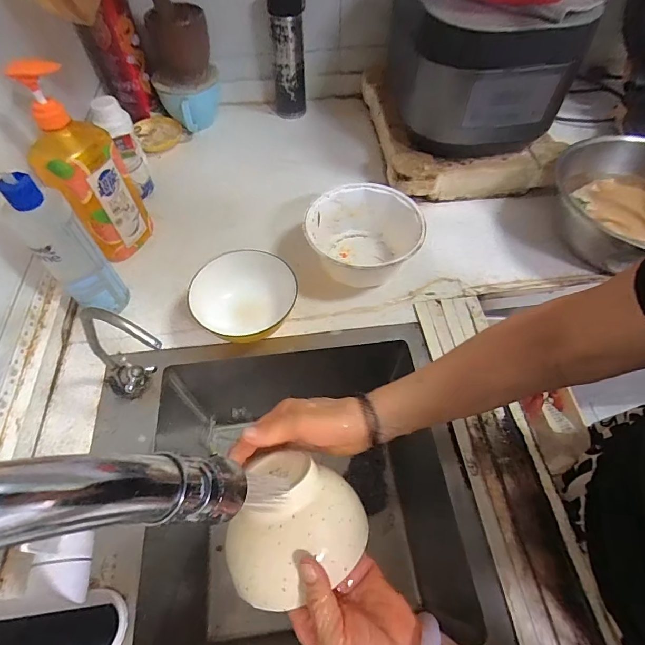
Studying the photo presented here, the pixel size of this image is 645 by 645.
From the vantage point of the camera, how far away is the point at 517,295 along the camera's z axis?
586 mm

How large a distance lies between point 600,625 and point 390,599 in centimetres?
23.7

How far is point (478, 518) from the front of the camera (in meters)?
0.417

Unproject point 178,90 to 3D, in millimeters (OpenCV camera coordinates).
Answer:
(-267, -431, 722)

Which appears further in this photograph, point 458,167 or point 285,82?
point 285,82

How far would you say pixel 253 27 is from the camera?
2.330 feet

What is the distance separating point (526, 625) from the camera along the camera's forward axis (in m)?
0.364

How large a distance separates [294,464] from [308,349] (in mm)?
204

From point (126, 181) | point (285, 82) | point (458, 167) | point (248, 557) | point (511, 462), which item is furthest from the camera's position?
point (285, 82)

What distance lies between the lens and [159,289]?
0.587 meters

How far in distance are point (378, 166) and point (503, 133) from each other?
0.220 meters

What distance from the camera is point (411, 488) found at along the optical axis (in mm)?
695

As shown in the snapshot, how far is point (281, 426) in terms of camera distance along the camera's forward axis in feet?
1.094

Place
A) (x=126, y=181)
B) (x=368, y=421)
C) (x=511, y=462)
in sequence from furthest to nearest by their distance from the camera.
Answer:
1. (x=126, y=181)
2. (x=511, y=462)
3. (x=368, y=421)

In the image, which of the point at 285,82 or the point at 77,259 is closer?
the point at 77,259

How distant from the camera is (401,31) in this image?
763mm

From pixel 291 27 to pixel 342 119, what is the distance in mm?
195

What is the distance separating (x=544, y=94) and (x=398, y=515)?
2.149 ft

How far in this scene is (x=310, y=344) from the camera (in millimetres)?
529

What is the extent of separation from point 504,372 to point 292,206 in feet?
1.501

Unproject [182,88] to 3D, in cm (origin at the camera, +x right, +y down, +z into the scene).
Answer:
(-26.4, -44.1, 73.2)

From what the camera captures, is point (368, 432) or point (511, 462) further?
point (511, 462)

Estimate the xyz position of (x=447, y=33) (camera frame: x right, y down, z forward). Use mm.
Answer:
(163, -377, 507)
